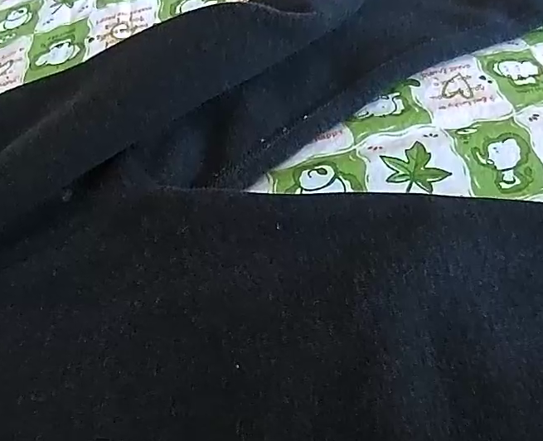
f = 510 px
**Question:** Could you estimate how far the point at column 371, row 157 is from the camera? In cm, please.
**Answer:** Depth: 21.0 cm.

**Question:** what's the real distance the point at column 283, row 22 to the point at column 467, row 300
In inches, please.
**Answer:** That's roughly 5.4 in.

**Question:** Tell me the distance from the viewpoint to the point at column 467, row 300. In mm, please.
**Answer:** Around 161 mm.

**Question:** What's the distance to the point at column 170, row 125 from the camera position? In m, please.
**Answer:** Its depth is about 0.214 m.

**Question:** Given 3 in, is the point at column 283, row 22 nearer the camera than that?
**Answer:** no

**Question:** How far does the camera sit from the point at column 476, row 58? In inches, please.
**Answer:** Estimated at 9.6 in.

